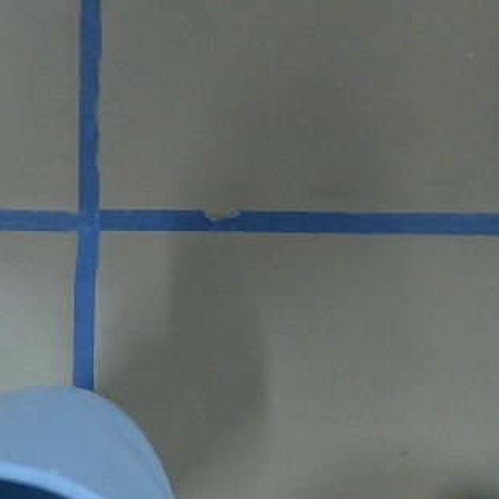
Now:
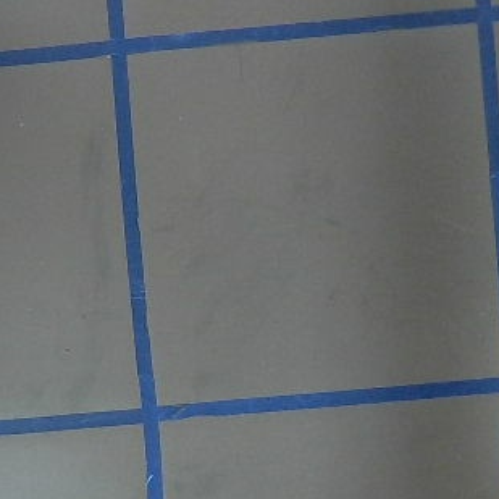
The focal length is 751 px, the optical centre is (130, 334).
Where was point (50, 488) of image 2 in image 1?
[463, 314]
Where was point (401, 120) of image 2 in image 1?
out of view
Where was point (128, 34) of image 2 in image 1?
out of view
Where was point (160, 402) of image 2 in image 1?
out of view
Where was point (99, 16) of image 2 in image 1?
out of view
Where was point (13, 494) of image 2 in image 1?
[409, 318]
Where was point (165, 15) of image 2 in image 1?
out of view
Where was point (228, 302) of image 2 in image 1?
out of view
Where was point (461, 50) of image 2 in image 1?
out of view
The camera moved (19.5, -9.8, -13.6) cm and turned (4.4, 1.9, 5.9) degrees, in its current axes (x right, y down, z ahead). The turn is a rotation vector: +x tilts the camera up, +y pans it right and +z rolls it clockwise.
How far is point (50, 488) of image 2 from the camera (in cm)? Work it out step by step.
In image 1: (463, 314)
Lens distortion: small
With the camera's turn undone = (463, 314) rotated by (-4.4, -1.9, -5.9) degrees = (433, 339)
Disparity in x = 433 - 50 = 383 px
Pixels from centre = 433 - 130 = 303 px
Depth = (focal length * move right - pixels from centre * move ahead) / disparity = (751 * 19.5 - 303 * (-13.6)) / 383 = (14644.5 - (-4120.8)) / 383 = 18765.3 / 383 = 49.0 cm
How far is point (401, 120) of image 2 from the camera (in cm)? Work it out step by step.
In image 1: out of view, so can't triangulate
Depth by eye: about 48.1 cm
